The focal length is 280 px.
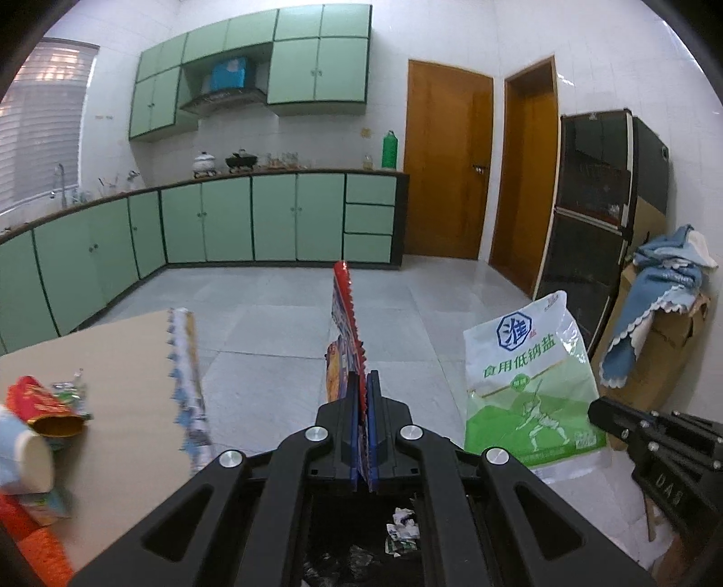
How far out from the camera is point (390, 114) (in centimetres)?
203.3

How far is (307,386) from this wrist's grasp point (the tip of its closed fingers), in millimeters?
898

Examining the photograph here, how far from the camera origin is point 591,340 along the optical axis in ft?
2.76

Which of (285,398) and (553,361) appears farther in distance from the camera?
(285,398)

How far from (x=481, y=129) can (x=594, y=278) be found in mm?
2036

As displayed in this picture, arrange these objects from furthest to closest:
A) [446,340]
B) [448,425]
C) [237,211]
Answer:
[237,211], [446,340], [448,425]

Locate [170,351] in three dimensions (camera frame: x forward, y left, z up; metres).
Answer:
(0.291, 0.246, -0.057)

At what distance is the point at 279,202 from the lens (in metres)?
1.88

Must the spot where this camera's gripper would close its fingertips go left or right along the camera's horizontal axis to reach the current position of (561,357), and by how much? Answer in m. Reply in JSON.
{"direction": "right", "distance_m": 0.145}

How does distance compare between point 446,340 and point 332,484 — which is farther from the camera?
point 446,340

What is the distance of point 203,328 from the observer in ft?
4.13

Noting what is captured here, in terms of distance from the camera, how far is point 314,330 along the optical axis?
4.331 ft

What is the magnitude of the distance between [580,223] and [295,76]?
210.9 centimetres

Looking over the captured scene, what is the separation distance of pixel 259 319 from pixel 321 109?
1764 millimetres

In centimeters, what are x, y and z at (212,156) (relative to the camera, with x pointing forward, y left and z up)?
(190.6, 131.9, 132.5)

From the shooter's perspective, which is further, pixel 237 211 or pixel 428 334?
pixel 237 211

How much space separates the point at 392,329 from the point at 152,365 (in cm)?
116.8

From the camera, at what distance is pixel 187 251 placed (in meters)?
2.01

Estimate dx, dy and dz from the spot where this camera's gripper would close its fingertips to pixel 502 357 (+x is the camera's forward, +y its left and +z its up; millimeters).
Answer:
(85, -121, -8)

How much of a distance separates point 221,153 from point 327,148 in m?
1.04

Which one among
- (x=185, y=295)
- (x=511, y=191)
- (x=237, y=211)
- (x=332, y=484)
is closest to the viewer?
(x=332, y=484)

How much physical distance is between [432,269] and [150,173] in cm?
304.7

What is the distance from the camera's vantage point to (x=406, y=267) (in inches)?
88.04

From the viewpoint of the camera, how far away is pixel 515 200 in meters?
2.23

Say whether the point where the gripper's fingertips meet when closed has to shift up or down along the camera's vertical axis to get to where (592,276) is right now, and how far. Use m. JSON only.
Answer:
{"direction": "up", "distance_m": 0.164}

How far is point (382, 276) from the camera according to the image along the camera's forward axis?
201.5cm

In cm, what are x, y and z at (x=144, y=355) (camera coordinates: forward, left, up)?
(28.0, 28.8, -6.4)
